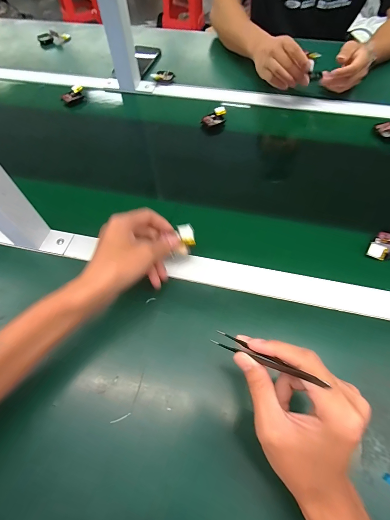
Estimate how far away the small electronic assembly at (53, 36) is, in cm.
76.3
